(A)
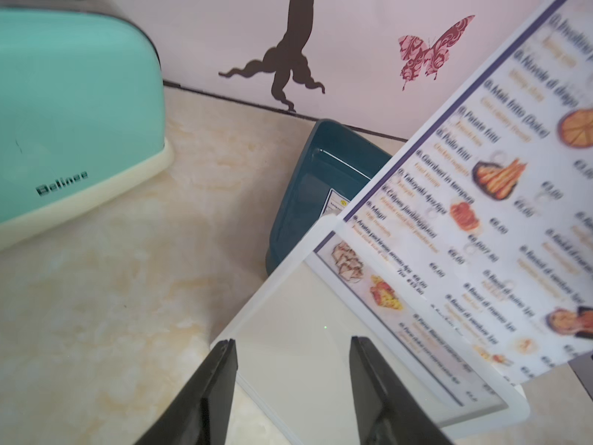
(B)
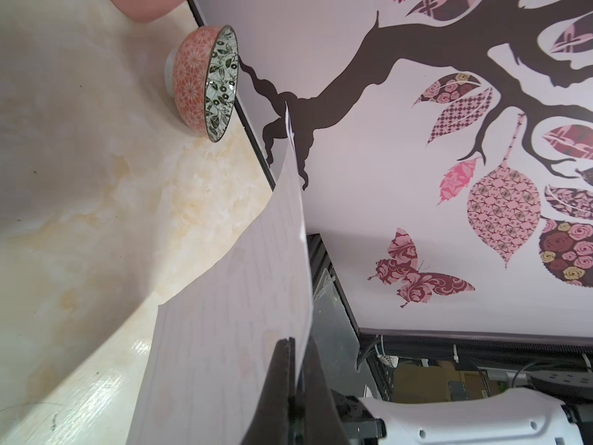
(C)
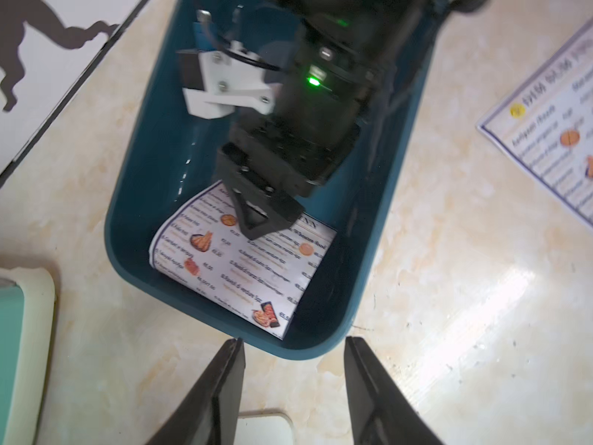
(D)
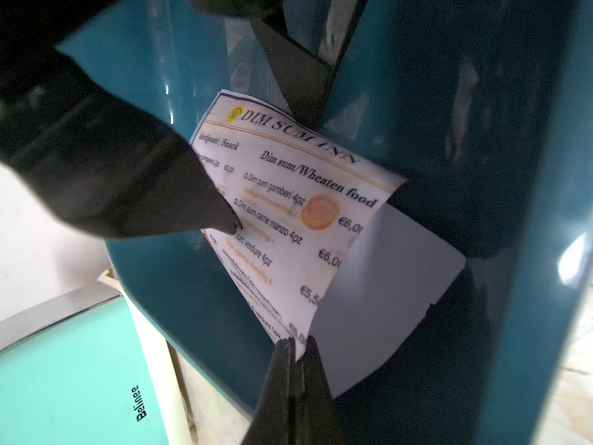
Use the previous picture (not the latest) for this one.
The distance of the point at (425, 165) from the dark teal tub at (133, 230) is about 11.9 in.
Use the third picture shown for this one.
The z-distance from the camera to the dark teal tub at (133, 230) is 9.8 in.
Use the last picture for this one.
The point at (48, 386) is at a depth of 10.2 in.
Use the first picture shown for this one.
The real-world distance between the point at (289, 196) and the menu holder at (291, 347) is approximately 7.4 in.
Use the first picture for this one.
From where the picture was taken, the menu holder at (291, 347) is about 8.4 in away.
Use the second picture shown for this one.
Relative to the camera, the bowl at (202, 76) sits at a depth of 9.7 in.
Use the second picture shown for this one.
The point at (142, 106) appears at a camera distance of 10.3 in.
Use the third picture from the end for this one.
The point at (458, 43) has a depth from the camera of 13.0 in.
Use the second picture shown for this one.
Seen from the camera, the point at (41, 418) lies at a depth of 6.5 in.
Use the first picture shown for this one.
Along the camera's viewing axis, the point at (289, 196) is 13.6 in out.
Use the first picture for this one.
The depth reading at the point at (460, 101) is 5.4 in.
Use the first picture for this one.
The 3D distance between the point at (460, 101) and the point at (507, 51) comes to 1.1 in.
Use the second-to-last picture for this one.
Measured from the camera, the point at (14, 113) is 13.9 in away.
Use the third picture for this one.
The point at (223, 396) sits 2.9 in from the camera.
